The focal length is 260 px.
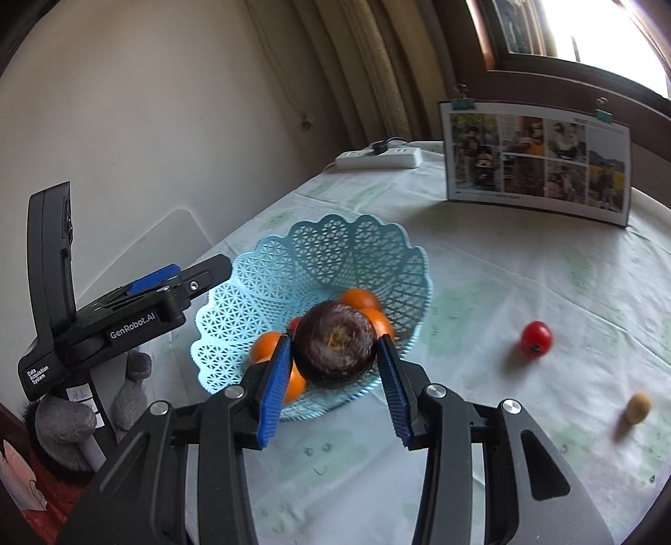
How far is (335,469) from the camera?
0.470ft

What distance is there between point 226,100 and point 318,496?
0.87 metres

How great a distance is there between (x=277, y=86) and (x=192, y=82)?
0.27 metres

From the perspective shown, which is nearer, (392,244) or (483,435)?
(483,435)

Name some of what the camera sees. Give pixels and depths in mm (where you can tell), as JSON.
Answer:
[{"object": "basket", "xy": [345, 250], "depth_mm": 279}, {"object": "dark round fruit", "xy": [335, 343], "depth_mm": 111}, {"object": "tan fruit", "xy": [638, 407]}, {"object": "tomato", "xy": [535, 338], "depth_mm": 142}]

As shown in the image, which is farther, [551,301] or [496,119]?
[496,119]

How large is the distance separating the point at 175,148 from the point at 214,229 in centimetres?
28.2

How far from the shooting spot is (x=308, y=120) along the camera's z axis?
763mm

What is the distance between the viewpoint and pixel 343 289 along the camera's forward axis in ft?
0.89

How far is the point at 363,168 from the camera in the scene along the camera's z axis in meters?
0.51

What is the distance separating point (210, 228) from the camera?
0.72 metres

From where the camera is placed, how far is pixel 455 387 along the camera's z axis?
0.16 meters

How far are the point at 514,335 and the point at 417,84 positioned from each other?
717 millimetres

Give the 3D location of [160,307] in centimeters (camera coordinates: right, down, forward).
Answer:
(-8.4, 1.6, 10.3)

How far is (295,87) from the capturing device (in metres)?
0.69

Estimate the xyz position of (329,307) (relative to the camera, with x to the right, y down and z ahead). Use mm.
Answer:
(-3, 16, 121)

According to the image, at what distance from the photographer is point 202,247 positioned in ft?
2.34

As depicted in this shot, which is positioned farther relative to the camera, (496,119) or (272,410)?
(496,119)
